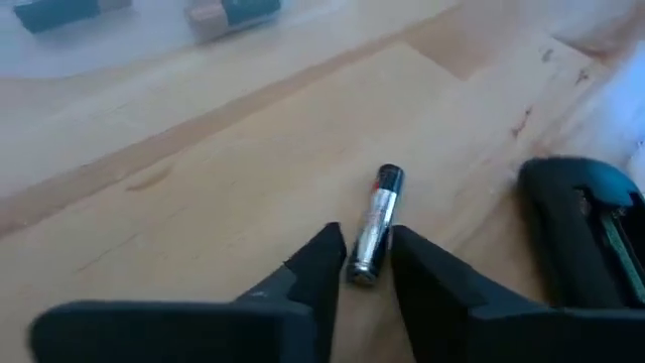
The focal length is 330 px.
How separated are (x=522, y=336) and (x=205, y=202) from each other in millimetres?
100

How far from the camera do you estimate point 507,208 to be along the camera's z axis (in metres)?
0.12

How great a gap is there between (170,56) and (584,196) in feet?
0.57

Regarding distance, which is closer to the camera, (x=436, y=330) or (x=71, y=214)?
(x=436, y=330)

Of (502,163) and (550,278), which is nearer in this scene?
(550,278)

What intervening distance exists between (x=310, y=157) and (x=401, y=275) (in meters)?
0.06

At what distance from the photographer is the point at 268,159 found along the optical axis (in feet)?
0.41

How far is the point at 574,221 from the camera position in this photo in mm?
101

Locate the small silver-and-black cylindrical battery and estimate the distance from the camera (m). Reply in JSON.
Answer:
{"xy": [373, 224], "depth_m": 0.103}

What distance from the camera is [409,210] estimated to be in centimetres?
11.5

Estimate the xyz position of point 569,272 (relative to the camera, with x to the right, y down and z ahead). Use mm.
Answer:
(72, 26, 95)

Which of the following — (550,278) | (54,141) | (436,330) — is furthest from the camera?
(54,141)

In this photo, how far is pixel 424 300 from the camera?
7.5 cm

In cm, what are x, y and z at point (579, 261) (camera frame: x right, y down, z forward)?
(7.5, 2.3, 9.5)

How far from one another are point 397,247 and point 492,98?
0.09 metres

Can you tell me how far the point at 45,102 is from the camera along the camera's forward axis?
0.440 feet

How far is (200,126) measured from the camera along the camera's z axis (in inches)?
5.14

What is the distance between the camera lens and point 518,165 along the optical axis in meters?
0.13
